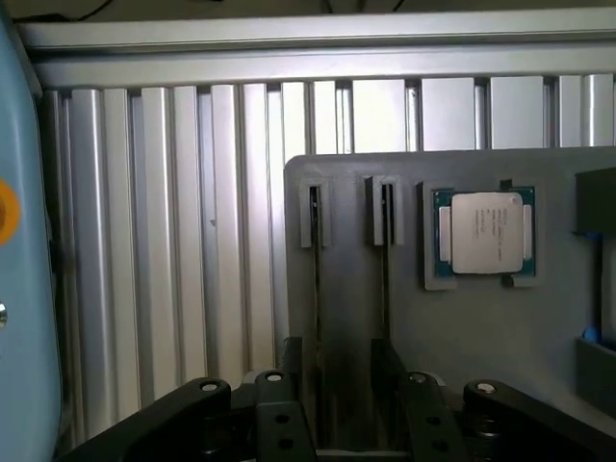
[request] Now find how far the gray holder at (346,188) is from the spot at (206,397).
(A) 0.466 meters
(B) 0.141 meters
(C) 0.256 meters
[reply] B
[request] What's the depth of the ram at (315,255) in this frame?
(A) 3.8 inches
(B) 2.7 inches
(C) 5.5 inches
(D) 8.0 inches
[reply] D
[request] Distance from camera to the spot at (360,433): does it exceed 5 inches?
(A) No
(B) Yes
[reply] B
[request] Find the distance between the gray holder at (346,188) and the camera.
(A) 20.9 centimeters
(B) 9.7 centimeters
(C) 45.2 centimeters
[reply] A
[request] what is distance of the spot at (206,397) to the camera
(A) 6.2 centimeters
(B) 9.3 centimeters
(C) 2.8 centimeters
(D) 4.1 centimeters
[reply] B
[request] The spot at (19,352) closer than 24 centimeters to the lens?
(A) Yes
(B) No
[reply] A
